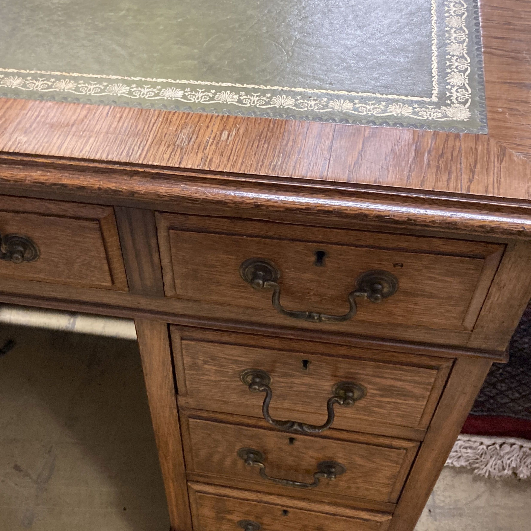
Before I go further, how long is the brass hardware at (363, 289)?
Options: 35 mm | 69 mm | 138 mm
138 mm
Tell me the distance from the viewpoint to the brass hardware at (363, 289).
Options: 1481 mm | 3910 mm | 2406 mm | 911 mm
911 mm
